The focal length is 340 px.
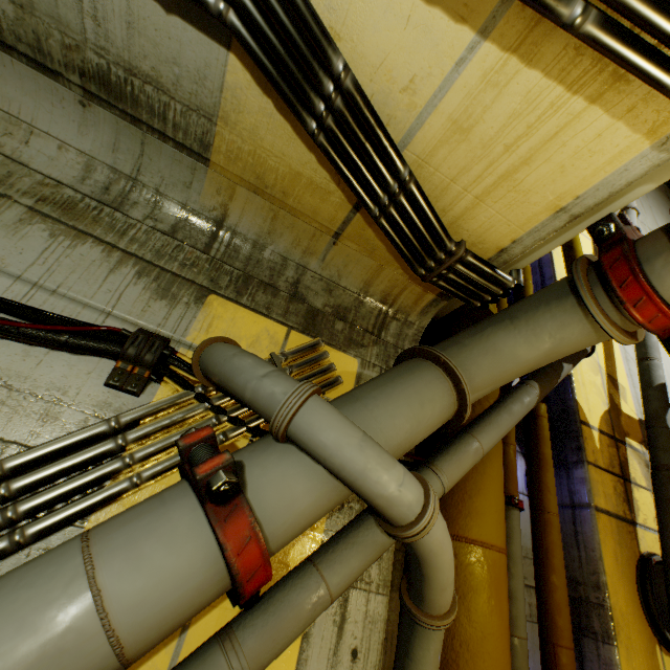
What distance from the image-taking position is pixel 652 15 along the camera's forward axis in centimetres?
125

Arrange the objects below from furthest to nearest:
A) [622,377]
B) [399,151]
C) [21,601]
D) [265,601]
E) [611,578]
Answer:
[622,377] → [611,578] → [399,151] → [265,601] → [21,601]

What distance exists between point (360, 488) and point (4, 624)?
1.23 meters

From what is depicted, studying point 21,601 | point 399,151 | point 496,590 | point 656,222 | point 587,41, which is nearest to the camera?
point 21,601

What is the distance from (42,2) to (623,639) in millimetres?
6212

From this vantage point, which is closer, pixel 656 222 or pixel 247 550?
pixel 247 550

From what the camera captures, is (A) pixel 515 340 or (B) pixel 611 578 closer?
(A) pixel 515 340

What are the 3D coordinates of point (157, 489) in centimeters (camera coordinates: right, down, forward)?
(-100, 87, 189)

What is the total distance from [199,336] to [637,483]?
5.17 metres

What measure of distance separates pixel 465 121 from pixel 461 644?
10.3 ft

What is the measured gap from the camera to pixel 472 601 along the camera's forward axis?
223 cm

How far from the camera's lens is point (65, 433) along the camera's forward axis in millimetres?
1799

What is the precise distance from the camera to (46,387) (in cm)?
184

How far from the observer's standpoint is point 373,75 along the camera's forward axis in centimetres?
173

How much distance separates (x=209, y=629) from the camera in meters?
1.76

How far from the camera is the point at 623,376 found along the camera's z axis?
4.90 m

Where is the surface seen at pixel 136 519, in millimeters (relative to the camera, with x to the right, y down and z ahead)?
(-767, 714, 1295)

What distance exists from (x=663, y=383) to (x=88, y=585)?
19.2 feet

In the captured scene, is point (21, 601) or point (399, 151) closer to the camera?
point (21, 601)

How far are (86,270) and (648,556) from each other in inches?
227

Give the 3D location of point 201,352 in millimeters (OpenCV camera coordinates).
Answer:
(-802, 104, 2012)

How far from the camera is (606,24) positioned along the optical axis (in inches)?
51.5

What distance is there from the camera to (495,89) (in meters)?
1.67
